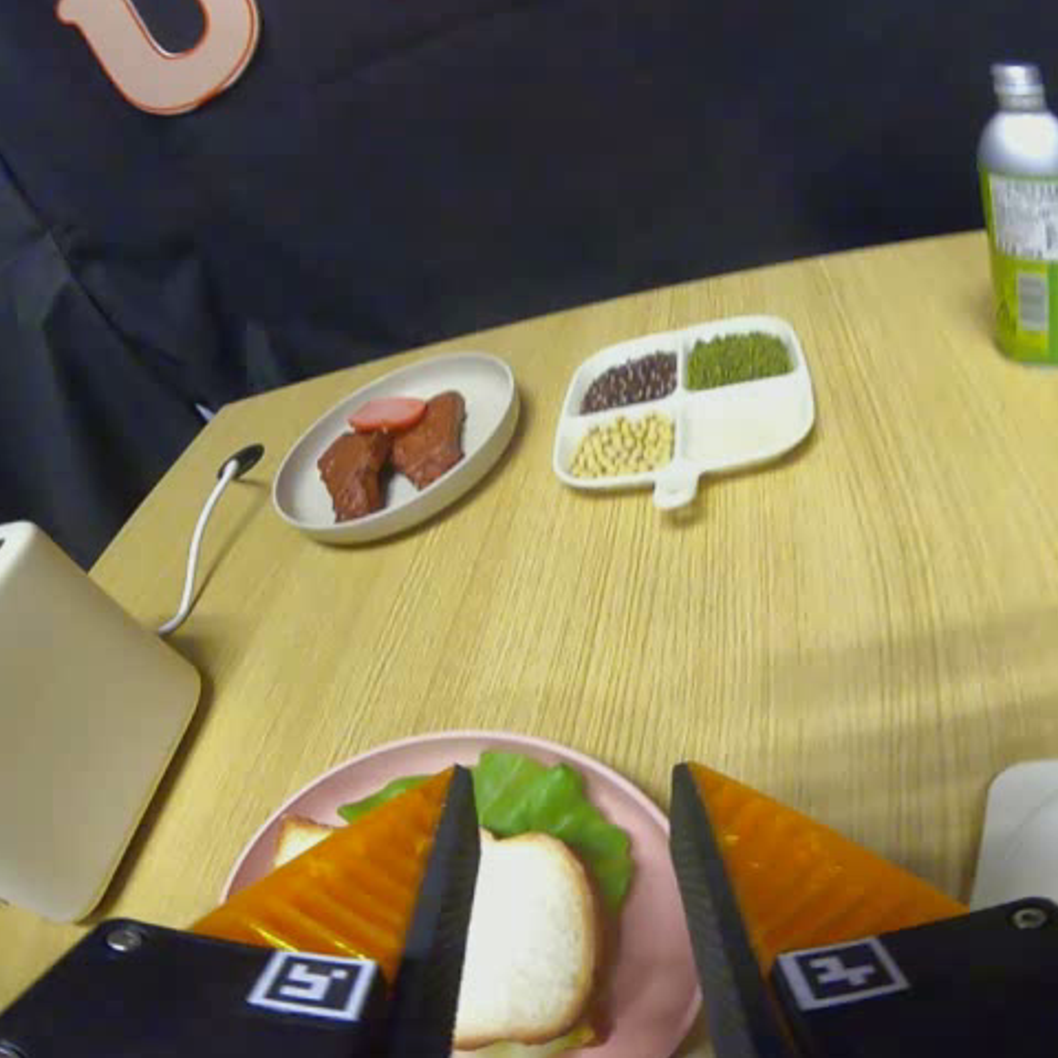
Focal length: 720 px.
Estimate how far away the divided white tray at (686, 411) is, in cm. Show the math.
Real span ≈ 16.2 cm
Opposite edges: (552, 448), (811, 387)
Span in the image = √((811 - 552)² + (448 - 387)²) = 266 px
Depth = focal length × real span / span in the image = 720 × 16.2 / 266 = 43.8 cm
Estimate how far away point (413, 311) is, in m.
0.83
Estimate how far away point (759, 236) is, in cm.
63.7
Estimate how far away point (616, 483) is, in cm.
39.7
